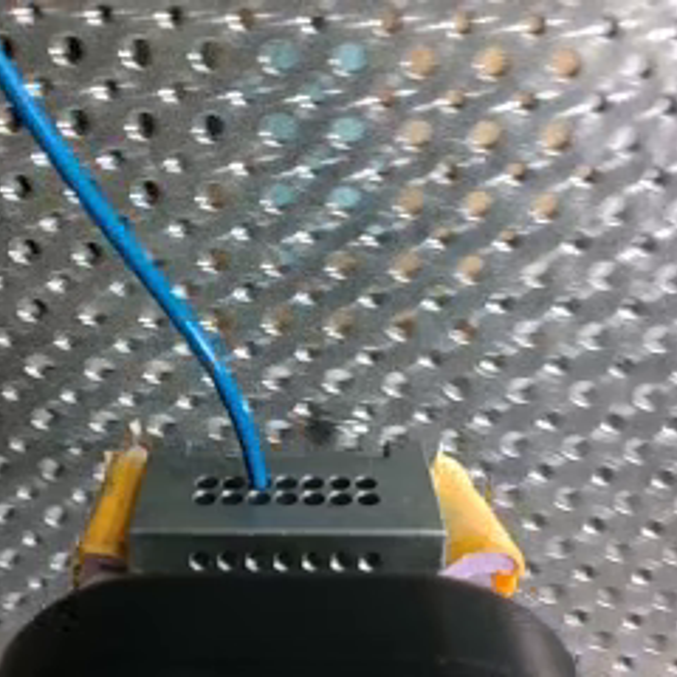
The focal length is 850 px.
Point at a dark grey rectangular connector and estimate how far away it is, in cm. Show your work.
Location: (342, 517)
Edges: (136, 509), (438, 509)
Size in the image = 438 - 136 = 302 px
True size ≈ 4.1 cm
Distance from the camera = focal length * true size / size in the image = 850 * 4.1 / 302 = 11.5 cm
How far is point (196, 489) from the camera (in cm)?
11.9
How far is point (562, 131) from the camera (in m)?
0.247
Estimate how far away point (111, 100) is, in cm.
25.2
